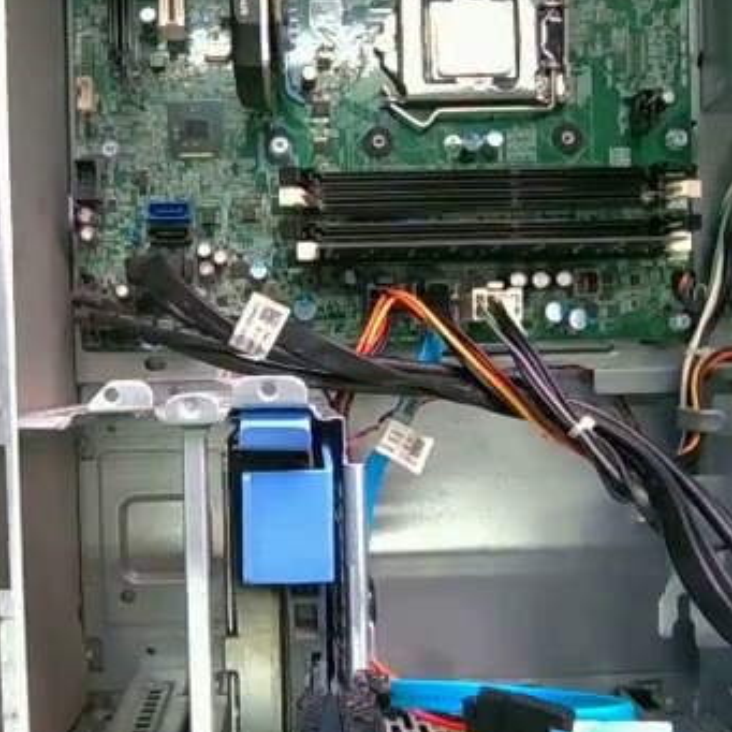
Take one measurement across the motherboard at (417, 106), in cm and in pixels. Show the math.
Real size ≈ 24.2 cm
Opposite edges: (76, 106), (690, 106)
Size in pixels = 690 - 76 = 614 px
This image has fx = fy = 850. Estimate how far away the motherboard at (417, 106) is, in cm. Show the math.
Depth = focal length * real size / size in pixels = 850 * 24.2 / 614 = 33.5 cm
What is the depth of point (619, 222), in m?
0.327
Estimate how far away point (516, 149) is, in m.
0.334
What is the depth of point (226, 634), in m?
0.202
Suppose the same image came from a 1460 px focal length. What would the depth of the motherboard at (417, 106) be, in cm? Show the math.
Depth = focal length * real size / size in pixels = 1460 * 24.2 / 614 = 57.5 cm
